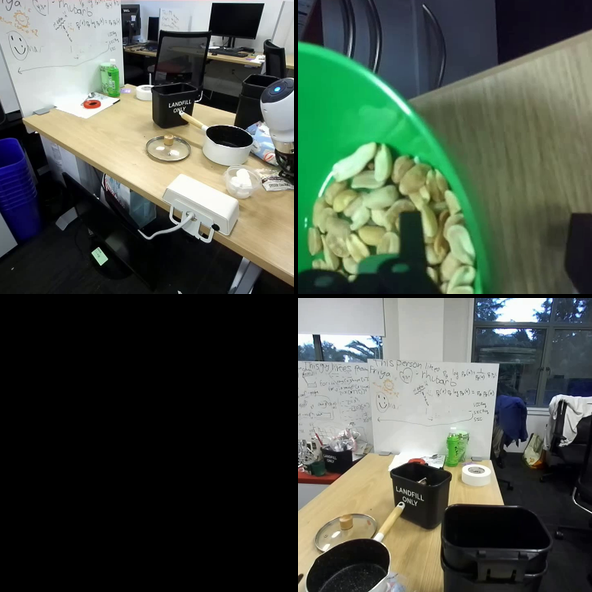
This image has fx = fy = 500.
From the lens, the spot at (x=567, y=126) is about 18 cm away.
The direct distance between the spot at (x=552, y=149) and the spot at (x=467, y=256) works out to 5 cm.
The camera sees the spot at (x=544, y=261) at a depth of 18 cm.
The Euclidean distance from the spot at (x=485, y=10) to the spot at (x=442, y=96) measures 86 cm.
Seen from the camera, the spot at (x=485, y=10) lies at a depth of 102 cm.
